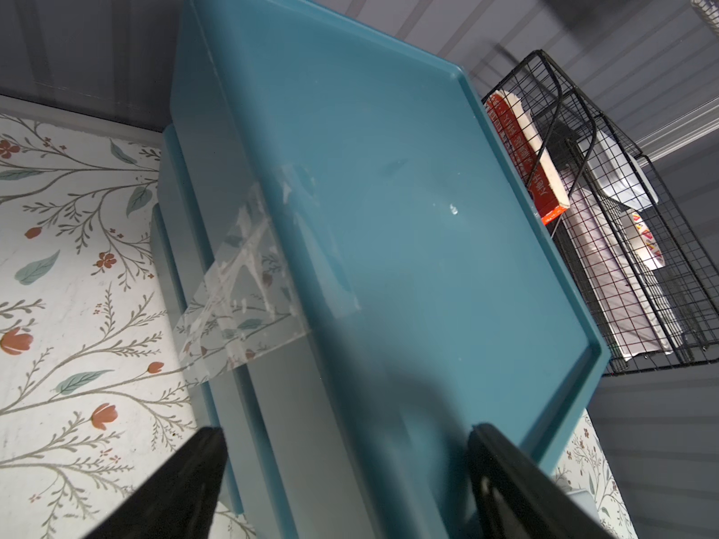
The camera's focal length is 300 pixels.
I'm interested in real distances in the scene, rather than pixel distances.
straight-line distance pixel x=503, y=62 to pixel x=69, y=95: 44 cm
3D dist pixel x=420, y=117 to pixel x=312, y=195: 11 cm
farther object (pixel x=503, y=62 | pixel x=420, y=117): pixel x=503, y=62
